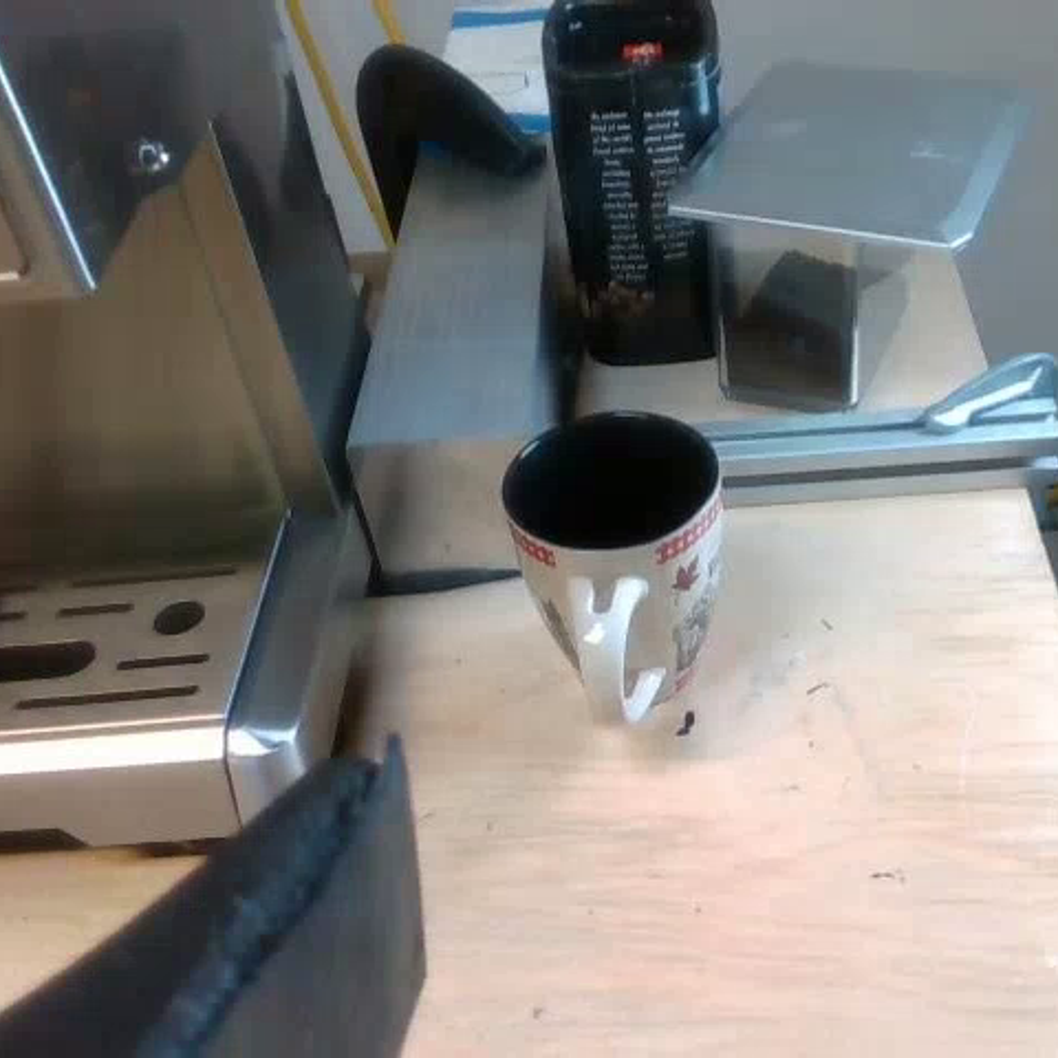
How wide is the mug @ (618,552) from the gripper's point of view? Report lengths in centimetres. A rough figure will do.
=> Probably around 7 centimetres.
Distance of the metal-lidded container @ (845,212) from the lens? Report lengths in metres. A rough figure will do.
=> The depth is 0.60 metres.
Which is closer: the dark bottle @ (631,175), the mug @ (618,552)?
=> The mug is closer.
